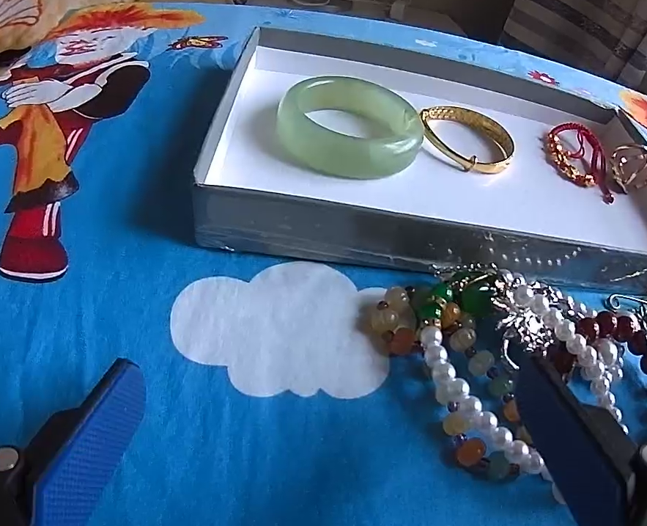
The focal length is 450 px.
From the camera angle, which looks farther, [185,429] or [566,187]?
[566,187]

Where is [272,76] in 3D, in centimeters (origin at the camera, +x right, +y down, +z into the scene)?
(-3.4, -12.1, 27.8)

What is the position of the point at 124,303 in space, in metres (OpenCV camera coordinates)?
(-0.072, 0.015, 0.153)

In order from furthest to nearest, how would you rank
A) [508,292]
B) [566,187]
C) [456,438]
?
1. [566,187]
2. [508,292]
3. [456,438]

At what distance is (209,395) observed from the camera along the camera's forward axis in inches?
5.40

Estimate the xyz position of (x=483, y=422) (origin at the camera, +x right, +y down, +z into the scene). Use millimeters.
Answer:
(50, 51, 130)

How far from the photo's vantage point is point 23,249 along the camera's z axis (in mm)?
158

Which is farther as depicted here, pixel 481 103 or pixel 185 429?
pixel 481 103

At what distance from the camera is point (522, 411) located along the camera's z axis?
10.3 centimetres

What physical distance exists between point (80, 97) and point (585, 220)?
0.312m

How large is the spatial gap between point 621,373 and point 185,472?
0.564ft

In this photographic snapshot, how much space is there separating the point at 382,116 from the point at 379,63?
63mm

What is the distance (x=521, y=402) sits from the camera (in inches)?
4.12

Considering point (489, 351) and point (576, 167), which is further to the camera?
point (576, 167)

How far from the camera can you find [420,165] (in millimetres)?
234

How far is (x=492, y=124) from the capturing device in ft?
0.868

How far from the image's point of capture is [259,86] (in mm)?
265

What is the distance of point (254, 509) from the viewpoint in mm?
116

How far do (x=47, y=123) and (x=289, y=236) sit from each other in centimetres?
16.7

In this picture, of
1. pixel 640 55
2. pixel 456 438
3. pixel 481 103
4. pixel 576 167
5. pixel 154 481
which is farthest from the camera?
pixel 640 55

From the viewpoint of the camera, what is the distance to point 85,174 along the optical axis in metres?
0.194

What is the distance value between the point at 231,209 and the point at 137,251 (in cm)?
4.5

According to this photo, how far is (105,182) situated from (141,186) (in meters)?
0.019
